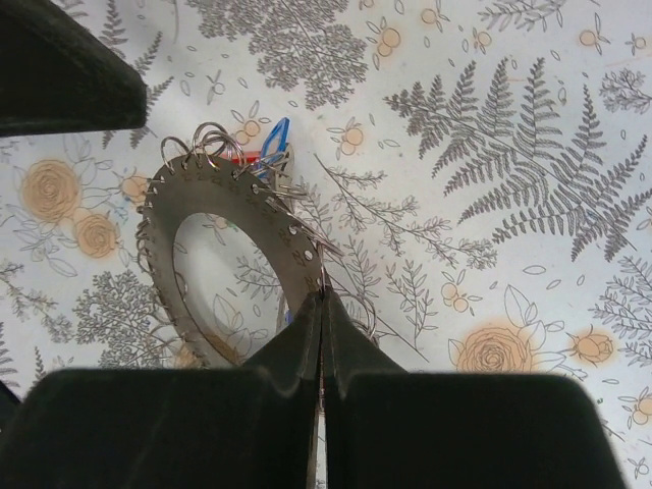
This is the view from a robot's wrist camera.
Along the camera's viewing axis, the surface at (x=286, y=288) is 0.159 m out.
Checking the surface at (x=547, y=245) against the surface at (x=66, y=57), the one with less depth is the surface at (x=66, y=57).
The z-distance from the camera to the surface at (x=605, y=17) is 0.219 m.
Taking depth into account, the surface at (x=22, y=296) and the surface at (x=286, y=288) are 0.204 m apart.
